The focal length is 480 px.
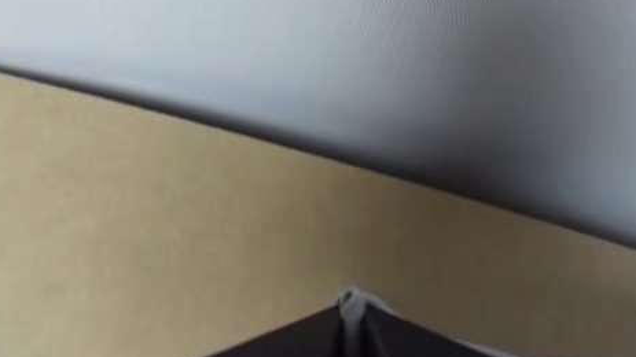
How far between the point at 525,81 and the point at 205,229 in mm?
122

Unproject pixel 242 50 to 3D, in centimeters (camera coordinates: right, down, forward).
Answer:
(-2.7, -4.5, 16.1)

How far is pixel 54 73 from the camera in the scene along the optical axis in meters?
0.178

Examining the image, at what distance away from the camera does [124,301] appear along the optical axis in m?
0.140

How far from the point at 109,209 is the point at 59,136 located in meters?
0.038

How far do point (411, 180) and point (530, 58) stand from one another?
0.077m

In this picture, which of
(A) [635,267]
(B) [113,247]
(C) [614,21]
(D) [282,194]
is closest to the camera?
(C) [614,21]

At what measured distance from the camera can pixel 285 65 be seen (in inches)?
6.51

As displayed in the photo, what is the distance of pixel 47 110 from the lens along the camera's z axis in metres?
0.164

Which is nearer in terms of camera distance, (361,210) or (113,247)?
(113,247)

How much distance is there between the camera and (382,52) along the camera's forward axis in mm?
155

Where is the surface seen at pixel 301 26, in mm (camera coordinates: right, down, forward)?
(-6, -49, 149)

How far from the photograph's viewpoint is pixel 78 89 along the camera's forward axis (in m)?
0.185

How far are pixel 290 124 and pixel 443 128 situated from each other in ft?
0.201

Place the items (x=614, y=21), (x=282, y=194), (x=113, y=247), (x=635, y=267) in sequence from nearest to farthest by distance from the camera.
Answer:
1. (x=614, y=21)
2. (x=113, y=247)
3. (x=282, y=194)
4. (x=635, y=267)

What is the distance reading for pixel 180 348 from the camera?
137 millimetres

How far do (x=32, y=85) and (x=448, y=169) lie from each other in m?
0.183

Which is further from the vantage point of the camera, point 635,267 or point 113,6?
point 635,267

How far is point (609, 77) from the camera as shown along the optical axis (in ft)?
0.473

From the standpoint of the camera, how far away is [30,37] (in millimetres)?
161

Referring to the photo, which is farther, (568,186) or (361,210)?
(568,186)

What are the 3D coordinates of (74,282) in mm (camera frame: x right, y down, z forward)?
(-80, 33, 138)
